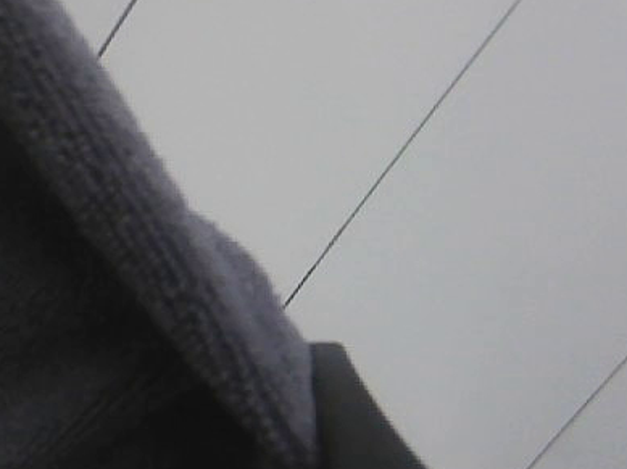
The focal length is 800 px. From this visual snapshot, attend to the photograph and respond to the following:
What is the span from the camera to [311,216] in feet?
2.365

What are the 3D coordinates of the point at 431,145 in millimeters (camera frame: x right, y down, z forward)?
(102, -77, 697)

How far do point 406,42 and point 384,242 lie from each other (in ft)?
0.614

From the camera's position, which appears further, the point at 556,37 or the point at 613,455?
the point at 613,455

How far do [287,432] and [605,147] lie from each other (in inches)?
26.44

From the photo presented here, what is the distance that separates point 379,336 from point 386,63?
27.4 cm

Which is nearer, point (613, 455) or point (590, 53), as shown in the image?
point (590, 53)

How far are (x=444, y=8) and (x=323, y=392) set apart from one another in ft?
1.901

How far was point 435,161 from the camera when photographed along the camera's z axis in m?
0.704

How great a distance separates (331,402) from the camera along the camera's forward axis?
0.324 feet

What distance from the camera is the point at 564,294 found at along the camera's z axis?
0.775m

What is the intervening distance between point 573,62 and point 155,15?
0.342 m

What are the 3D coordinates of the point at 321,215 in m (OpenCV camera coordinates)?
(0.007, -0.017, 0.721)

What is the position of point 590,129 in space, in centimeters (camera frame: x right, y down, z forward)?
(23.6, -9.0, 69.5)

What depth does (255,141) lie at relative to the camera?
26.91 inches

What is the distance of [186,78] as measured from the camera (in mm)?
656

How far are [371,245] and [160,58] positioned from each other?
0.253 metres

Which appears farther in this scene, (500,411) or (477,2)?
(500,411)

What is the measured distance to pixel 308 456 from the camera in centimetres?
8.9

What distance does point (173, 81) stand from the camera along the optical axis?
25.84 inches

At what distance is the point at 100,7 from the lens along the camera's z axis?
2.050ft
